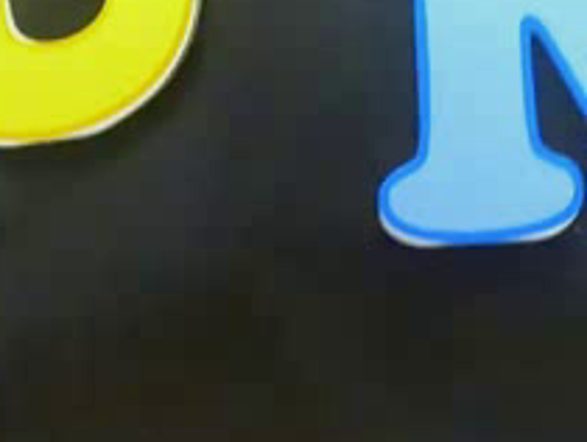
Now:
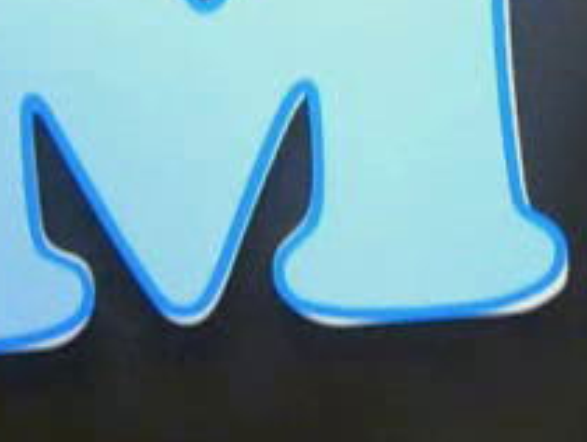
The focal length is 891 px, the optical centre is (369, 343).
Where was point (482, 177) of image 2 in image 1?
out of view
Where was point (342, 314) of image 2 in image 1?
out of view
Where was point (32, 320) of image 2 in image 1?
[526, 214]
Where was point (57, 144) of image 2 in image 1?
[553, 60]
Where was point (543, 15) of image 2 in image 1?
out of view
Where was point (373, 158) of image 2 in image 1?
out of view
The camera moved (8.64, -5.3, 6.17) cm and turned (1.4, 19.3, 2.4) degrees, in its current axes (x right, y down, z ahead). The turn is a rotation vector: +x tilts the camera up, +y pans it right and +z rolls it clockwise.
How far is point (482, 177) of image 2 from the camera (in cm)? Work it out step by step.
Same point in image 1: out of view, so can't triangulate
Depth ≈ 41.4 cm
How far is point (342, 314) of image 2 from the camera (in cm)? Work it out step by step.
Same point in image 1: out of view, so can't triangulate
Depth ≈ 43.0 cm
